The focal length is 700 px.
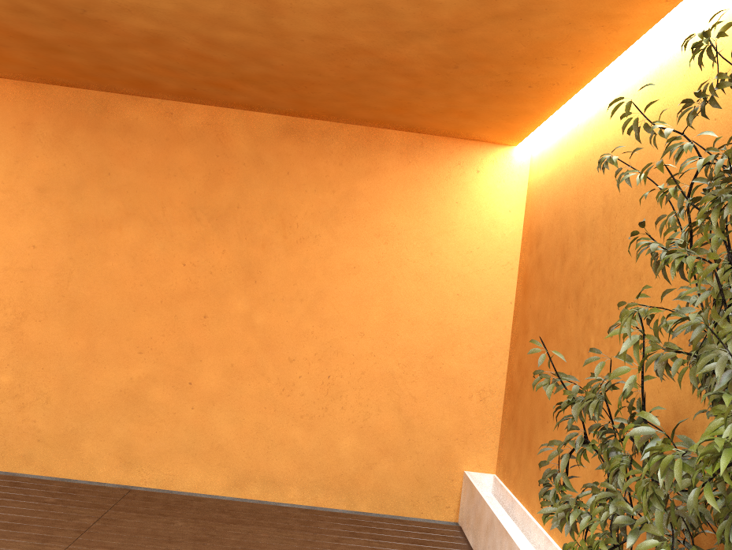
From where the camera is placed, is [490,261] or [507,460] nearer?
[507,460]

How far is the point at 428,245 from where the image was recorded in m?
5.54

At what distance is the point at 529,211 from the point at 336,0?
271 cm

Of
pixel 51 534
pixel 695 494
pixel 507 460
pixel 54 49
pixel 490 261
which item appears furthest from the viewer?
pixel 490 261

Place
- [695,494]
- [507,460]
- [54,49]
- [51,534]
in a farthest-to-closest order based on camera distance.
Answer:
[507,460], [54,49], [51,534], [695,494]

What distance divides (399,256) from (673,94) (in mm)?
2727

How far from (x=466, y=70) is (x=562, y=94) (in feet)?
2.13

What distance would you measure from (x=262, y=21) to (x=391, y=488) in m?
3.57

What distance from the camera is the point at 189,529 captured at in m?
4.57

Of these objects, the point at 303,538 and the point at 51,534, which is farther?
the point at 303,538

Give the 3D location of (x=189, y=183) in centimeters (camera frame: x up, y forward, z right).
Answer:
(72, 549, -139)

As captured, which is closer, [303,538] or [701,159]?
[701,159]

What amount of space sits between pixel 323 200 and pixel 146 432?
2252 mm

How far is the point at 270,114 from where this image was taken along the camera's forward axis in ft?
18.1

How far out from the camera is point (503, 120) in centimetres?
491

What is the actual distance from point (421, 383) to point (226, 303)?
165 centimetres

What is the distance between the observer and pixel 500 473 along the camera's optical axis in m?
5.34

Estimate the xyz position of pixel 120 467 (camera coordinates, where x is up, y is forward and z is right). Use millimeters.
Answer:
(-1474, 5393, -1879)

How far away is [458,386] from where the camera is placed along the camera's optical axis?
5.51m

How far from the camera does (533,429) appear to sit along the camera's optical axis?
15.2 feet

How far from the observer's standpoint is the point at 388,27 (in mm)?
3511

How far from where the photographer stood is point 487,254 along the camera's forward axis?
5.55 m

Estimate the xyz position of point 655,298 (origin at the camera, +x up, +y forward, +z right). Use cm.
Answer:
(-10, 307, 127)
